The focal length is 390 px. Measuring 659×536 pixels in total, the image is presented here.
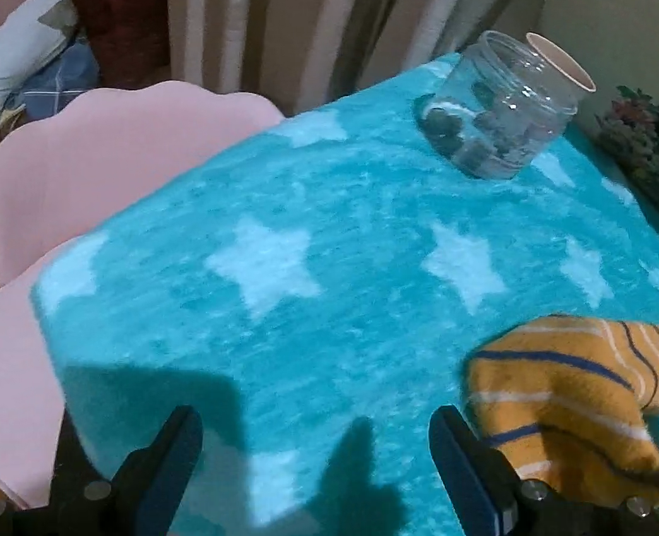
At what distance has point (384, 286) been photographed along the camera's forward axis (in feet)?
0.643

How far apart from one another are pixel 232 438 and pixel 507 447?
12.4cm

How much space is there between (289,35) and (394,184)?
558mm

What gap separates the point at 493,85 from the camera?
0.671ft

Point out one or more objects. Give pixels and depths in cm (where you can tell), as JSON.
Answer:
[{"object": "paper cup", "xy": [561, 65]}, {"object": "clear glass jar", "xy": [504, 107]}, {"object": "turquoise star blanket", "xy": [321, 277], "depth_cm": 19.0}]

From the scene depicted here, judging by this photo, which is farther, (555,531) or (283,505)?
(283,505)

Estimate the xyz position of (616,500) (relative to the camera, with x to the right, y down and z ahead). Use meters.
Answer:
(0.134, 0.101, 0.116)

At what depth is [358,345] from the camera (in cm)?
17.7

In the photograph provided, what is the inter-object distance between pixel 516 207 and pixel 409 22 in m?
0.263

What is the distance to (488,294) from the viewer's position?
209mm

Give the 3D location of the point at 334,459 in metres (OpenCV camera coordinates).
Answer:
(0.003, 0.080, 0.148)

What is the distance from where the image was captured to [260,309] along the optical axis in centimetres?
17.4

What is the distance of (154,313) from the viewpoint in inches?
6.41

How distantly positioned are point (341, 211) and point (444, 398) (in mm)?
112

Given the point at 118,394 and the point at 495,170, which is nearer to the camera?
the point at 118,394

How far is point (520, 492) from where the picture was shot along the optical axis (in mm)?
67

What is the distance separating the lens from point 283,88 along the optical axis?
72.0 cm

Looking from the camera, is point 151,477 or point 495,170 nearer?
point 151,477
